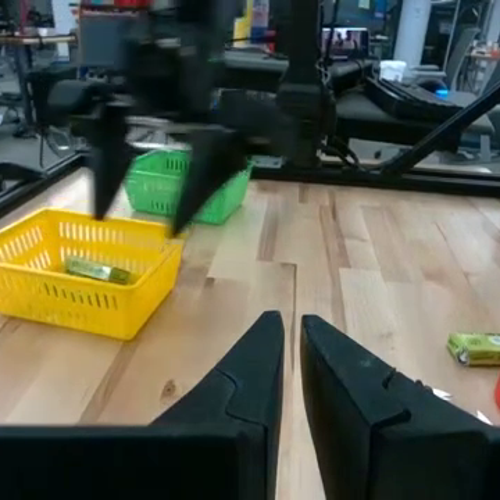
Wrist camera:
Measured at the fingertips, my distance to the yellow basket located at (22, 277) is 300 millimetres.
